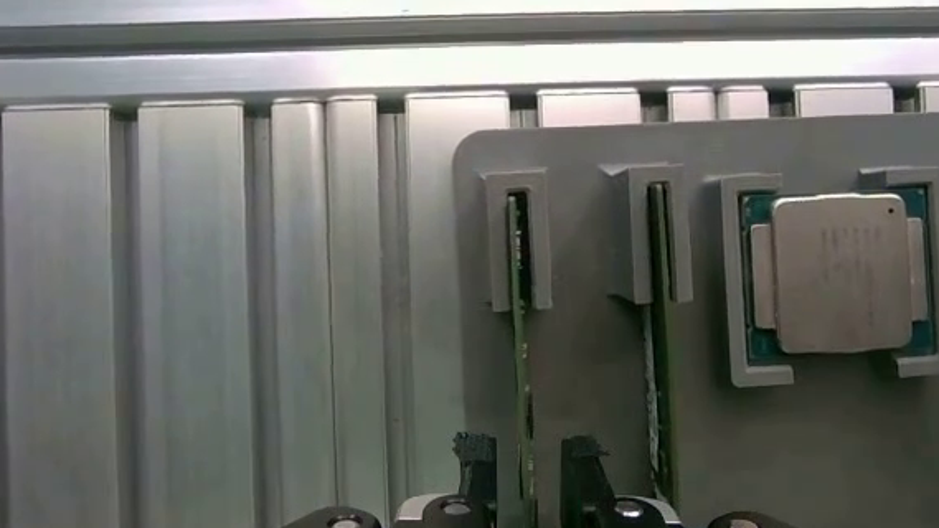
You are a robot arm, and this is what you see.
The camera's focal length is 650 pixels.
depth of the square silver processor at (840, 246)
Close to 7.0 in.
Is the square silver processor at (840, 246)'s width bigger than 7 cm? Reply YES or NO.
NO
